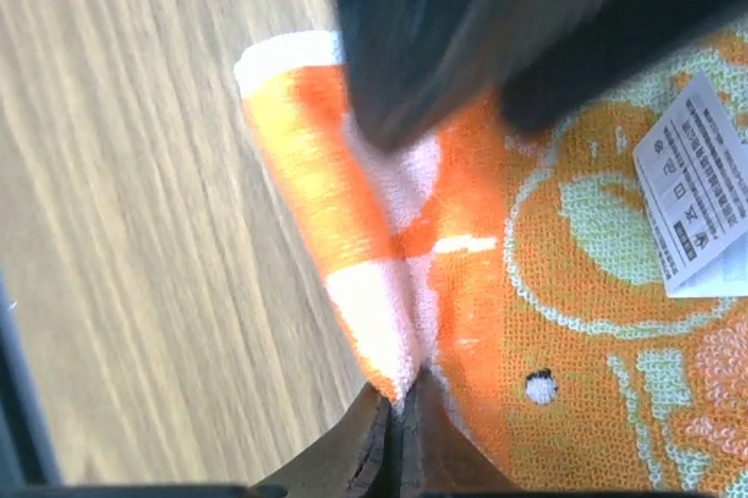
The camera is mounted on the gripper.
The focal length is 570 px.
[request] Advance the TCP 4 centimeters along its approach direction: would it remain short of the orange towel @ 483,256?
[reply] no
[request] Find the left/right offset of the white barcode label @ 703,191 relative to the tips of the gripper.
[reply] right by 6 centimeters
[request] Is the orange towel @ 483,256 located at the right of the gripper, in this picture?
[reply] yes
